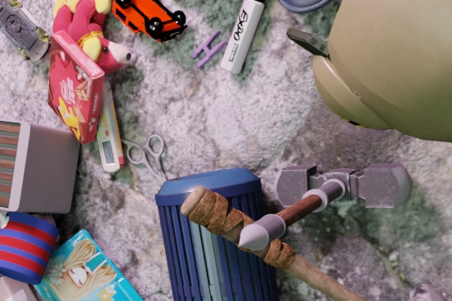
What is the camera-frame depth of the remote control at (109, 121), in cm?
100.2
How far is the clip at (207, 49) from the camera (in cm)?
92.4
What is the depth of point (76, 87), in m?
0.967
